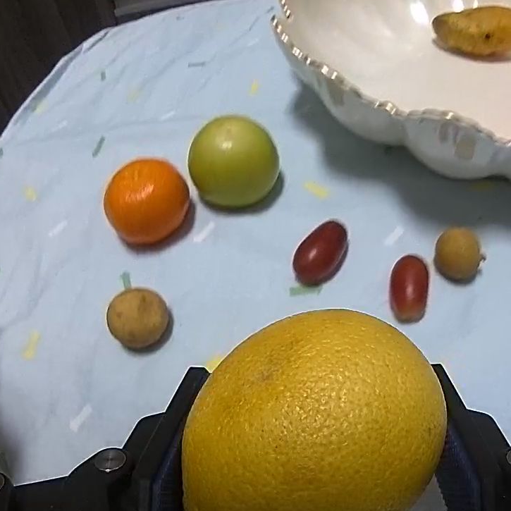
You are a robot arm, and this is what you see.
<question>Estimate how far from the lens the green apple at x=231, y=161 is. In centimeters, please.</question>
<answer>20.2cm</answer>
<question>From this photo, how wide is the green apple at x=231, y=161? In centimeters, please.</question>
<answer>4.6cm</answer>
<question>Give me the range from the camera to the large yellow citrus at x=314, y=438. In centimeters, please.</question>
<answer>7.1cm</answer>
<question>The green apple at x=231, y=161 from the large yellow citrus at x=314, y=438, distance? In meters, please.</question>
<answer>0.157m</answer>
